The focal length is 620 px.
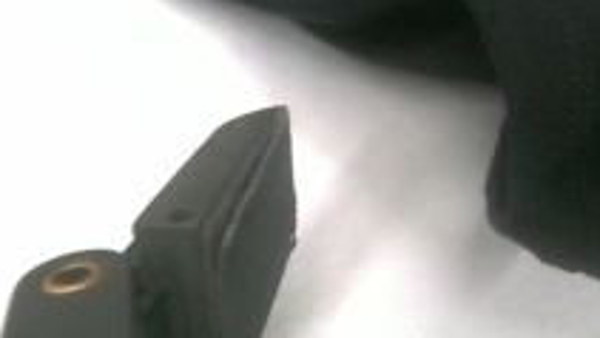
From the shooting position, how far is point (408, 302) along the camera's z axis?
141mm

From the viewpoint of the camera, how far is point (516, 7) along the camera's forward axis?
9.6 centimetres

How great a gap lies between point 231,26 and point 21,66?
4.6 centimetres

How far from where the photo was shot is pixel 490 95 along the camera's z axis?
6.34 inches

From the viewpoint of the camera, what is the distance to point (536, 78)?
92 mm

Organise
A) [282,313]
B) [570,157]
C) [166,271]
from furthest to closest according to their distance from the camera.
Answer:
[282,313] > [570,157] > [166,271]

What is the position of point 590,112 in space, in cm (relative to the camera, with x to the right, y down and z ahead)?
(4.7, -0.9, 9.3)

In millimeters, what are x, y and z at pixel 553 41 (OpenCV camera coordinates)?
(40, -20, 92)

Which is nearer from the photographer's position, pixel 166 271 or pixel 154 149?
pixel 166 271

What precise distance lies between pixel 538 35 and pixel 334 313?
7.6 cm

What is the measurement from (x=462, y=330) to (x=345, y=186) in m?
0.043

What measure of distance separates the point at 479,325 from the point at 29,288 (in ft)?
0.332

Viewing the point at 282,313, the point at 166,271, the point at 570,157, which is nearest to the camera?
the point at 166,271

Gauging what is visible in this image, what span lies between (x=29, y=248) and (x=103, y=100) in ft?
0.112

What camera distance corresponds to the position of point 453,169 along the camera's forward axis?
0.153 meters

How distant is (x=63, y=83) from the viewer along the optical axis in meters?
0.147

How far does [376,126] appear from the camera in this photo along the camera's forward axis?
154 mm

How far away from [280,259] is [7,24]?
9.3 cm

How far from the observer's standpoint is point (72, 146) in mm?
143

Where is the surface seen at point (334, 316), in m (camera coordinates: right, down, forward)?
(0.008, 0.032, 0.138)

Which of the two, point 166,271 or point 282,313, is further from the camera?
point 282,313

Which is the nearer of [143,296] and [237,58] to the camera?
[143,296]

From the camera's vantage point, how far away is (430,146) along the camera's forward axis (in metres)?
0.154
